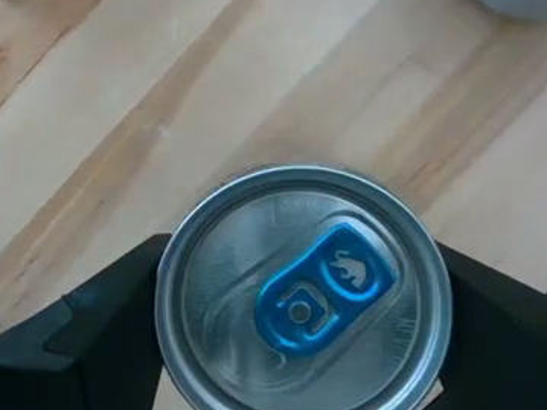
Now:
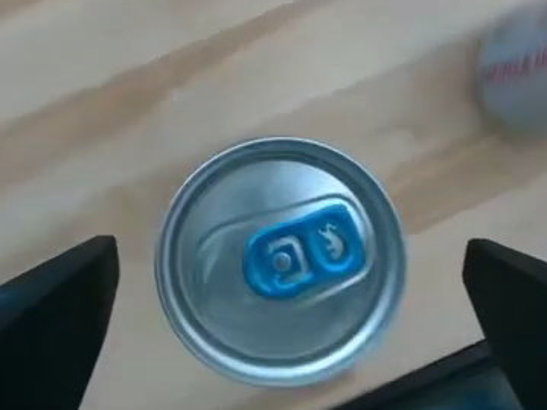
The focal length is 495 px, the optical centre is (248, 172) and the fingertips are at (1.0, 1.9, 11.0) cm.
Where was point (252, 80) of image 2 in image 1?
[234, 84]
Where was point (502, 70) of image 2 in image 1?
out of view
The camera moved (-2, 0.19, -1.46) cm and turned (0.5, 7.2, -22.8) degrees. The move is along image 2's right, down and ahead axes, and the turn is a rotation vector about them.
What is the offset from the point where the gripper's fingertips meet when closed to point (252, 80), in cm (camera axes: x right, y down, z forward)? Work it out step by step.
Match in image 1: (234, 84)
Lens distortion: small
Without the rotation = (234, 84) rotated by (-0.5, -7.2, 22.8) degrees = (208, 77)
Shift in x = 208 - 252 = -44 px
Pixels from centre = 208 - 248 = -40 px
Depth = (focal length * move right - pixels from centre * move ahead) / shift = (495 * (-2) - (-40) * (-1.46)) / (-44) = (-990 - 58.4) / (-44) = -1048.4 / (-44) = 23.8 cm
Right of the camera = (x - centre x) * depth / focal length = (252 - 248) * 23.8 / 495 = 0.2 cm
Down from the camera = (y - centre y) * depth / focal length = (80 - 172) * 23.8 / 495 = -4.4 cm
From the fingertips = (right, down, depth) - fingertips = (0.2, -4.4, 23.8) - (1.0, 1.9, 11.0) = (-0.8, -6.3, 12.8) cm
Would the fingertips close on that exact spot? no
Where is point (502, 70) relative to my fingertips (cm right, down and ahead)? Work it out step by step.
Match in image 1: out of view, so can't triangulate
Estimated depth: about 21.1 cm
Right of the camera = (x - centre x) * depth / focal length = (502 - 248) * 21.1 / 495 = 10.8 cm
Down from the camera = (y - centre y) * depth / focal length = (70 - 172) * 21.1 / 495 = -4.3 cm
From the fingertips = (right, down, depth) - fingertips = (10.8, -4.3, 21.1) - (1.0, 1.9, 11.0) = (9.8, -6.2, 10.1) cm
Would the fingertips close on that exact spot? no
